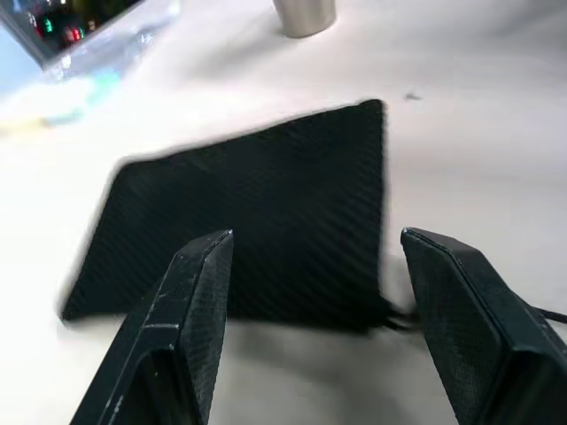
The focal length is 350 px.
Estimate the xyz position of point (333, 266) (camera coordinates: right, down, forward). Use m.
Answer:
(0.016, 0.017, 0.115)

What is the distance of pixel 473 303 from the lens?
0.211 ft

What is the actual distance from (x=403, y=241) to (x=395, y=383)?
0.130 feet

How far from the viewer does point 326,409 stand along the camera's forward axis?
9.7cm

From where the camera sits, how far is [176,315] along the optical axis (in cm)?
6.3

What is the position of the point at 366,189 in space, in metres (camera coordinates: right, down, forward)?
(0.032, -0.010, 0.135)

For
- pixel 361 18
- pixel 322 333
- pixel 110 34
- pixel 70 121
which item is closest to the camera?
pixel 322 333

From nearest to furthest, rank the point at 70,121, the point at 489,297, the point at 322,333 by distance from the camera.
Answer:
the point at 489,297, the point at 322,333, the point at 70,121

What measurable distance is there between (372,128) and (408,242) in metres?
0.08

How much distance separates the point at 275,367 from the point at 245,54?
0.27 m

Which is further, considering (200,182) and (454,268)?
(200,182)

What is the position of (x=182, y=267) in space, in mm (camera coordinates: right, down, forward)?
(-21, 11, 74)

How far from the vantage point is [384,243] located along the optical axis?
0.12m

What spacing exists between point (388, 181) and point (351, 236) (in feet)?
0.12

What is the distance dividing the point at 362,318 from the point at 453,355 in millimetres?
36

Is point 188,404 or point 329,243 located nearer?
point 188,404

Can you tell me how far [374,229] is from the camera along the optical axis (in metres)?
0.12

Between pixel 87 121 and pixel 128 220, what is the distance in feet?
0.68

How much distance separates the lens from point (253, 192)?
14.8 cm

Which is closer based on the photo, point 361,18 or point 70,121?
point 361,18

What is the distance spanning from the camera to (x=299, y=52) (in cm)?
26.8

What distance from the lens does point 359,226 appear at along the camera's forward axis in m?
0.12

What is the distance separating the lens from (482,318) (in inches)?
2.44
